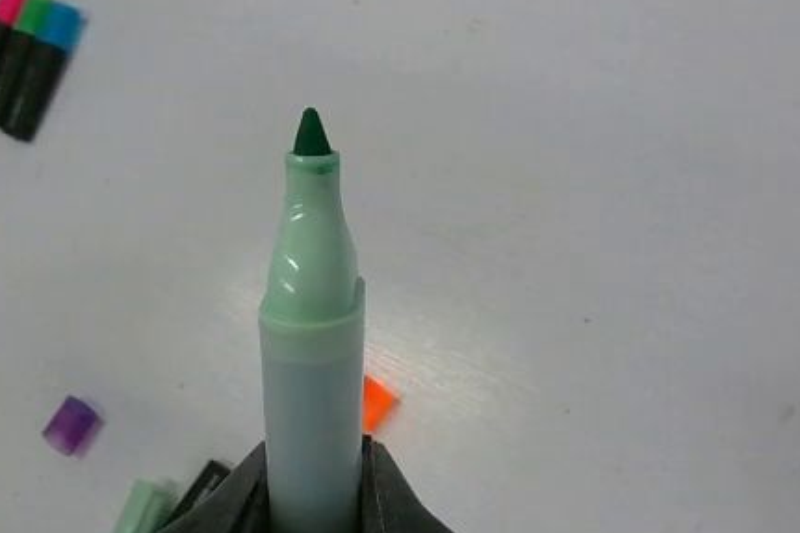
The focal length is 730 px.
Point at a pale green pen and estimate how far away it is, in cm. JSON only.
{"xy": [314, 305], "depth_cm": 9.5}
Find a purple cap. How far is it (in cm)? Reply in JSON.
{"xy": [75, 426], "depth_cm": 46.5}
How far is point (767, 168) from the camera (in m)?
0.366
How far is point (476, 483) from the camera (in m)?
0.385
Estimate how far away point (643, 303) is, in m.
0.374
